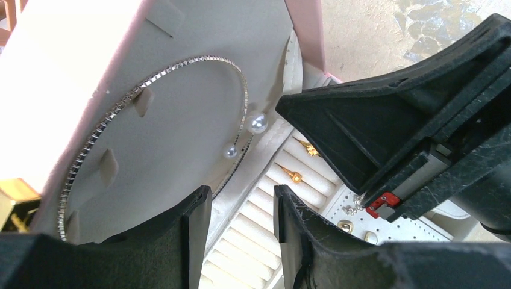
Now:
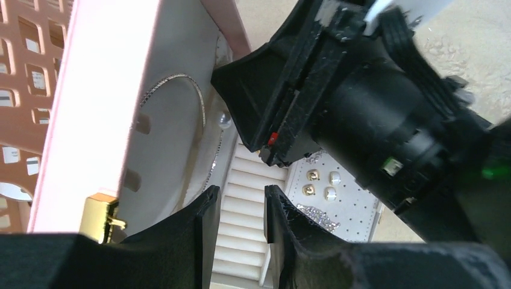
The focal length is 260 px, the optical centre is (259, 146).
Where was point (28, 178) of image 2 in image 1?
hidden
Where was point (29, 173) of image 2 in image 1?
hidden
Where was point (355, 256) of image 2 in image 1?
on the gripper
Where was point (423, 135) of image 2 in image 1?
out of view
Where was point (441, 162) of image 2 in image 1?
out of view
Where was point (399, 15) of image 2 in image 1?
out of view
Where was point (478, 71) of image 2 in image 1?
out of view
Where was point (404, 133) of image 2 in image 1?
out of view
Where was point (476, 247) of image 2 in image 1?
on the gripper
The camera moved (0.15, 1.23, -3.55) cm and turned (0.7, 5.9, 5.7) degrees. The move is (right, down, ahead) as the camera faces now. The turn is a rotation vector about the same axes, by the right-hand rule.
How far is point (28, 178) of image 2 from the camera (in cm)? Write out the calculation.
Match in image 1: hidden, so can't triangulate
Estimated depth ≈ 21.0 cm
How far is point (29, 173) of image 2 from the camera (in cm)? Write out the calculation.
Match in image 1: hidden, so can't triangulate
Estimated depth ≈ 21.1 cm
